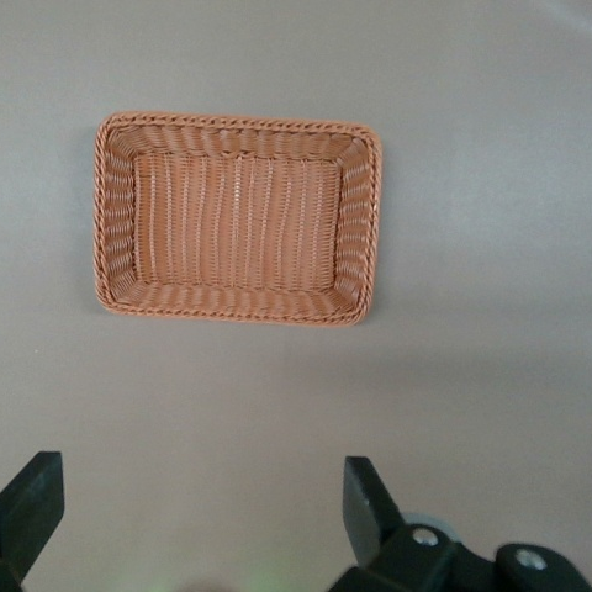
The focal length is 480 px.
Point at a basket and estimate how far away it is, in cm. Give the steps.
Pixel: (232, 218)
Endpoints: (95, 211), (377, 226)
Apparent size = √((377 - 95)² + (226 - 211)²) = 282 px
Physical size ≈ 34.2 cm
Depth = focal length · physical size / apparent size = 480 · 34.2 / 282 = 58.2 cm
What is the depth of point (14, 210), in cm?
64.0
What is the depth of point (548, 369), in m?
0.657
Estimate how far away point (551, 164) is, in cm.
62.2
